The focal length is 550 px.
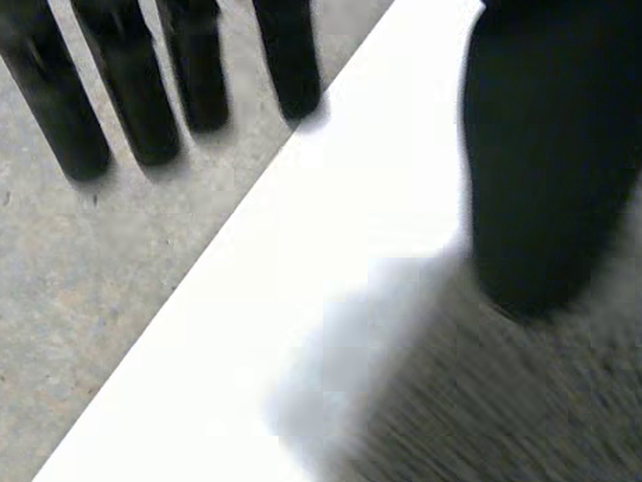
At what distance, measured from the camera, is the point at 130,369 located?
417 mm

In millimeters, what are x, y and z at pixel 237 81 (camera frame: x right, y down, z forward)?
(-76, -145, 493)

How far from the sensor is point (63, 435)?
43.4 cm

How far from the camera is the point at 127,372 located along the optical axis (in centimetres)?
41.5

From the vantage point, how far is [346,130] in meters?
0.415

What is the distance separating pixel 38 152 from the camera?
1.369ft

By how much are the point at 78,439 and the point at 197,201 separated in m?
0.215

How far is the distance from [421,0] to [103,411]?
43.8 centimetres

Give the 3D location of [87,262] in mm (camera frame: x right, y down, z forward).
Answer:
(-193, 18, 438)

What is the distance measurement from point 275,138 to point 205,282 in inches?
6.43

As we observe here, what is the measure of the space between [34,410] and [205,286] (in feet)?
0.575

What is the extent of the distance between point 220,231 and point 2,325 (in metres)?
0.191

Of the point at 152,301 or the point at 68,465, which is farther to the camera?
the point at 152,301

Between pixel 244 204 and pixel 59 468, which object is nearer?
pixel 59 468

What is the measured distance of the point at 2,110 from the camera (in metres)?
0.403

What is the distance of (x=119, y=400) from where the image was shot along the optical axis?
0.388 metres

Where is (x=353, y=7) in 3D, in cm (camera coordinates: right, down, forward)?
(3.1, -23.3, 54.6)

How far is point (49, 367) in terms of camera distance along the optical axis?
42.8cm

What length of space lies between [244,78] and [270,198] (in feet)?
0.434

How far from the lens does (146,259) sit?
0.461m
